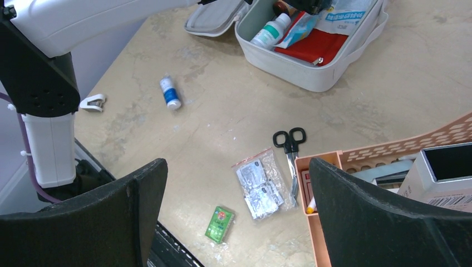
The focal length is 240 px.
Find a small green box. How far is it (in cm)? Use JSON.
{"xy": [221, 218], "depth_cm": 44.3}
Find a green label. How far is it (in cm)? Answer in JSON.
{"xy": [268, 27], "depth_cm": 51.0}
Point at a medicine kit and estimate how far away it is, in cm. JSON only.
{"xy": [210, 21], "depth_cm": 54.9}
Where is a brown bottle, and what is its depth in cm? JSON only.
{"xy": [289, 10], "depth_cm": 52.2}
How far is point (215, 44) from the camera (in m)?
0.611
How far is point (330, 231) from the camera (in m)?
0.116
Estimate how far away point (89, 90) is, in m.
0.732
